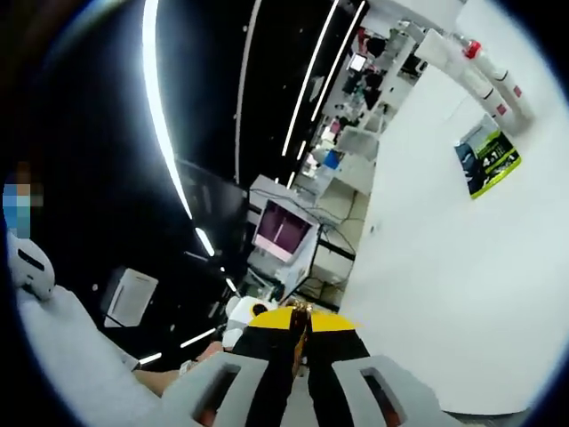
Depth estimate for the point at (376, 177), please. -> approx. 76.1 cm
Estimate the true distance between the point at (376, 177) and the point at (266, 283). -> approx. 113.7 cm
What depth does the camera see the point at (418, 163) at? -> approx. 42.1 cm
